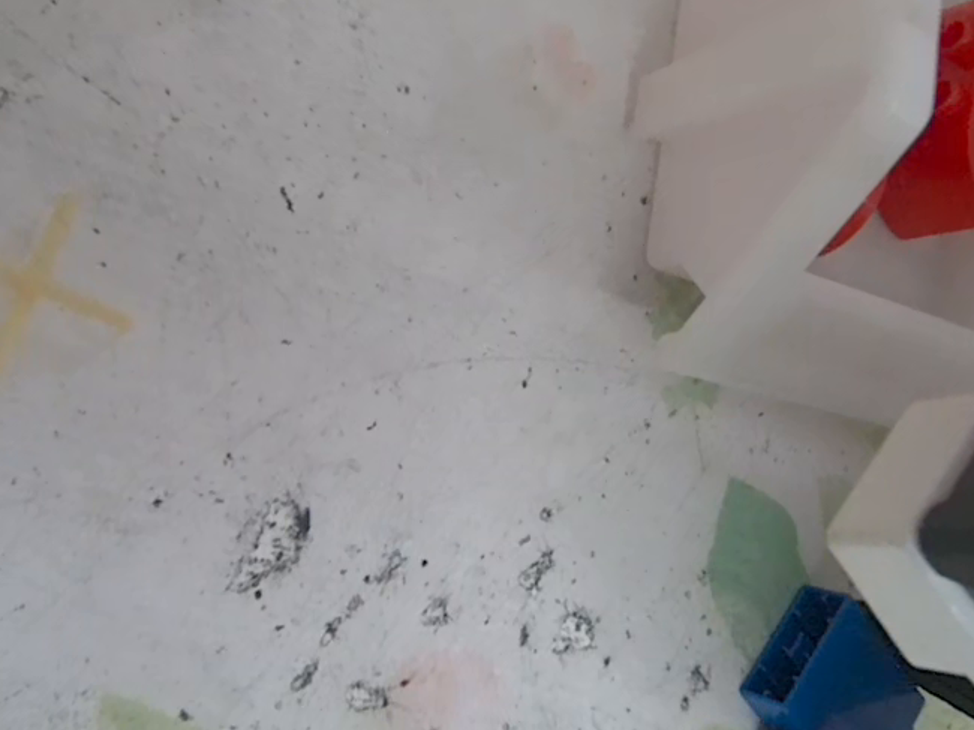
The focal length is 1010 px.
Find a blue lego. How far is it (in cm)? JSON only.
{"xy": [827, 685], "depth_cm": 23.1}
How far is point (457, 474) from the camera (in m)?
0.201
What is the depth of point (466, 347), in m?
0.204
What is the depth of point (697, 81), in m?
0.205
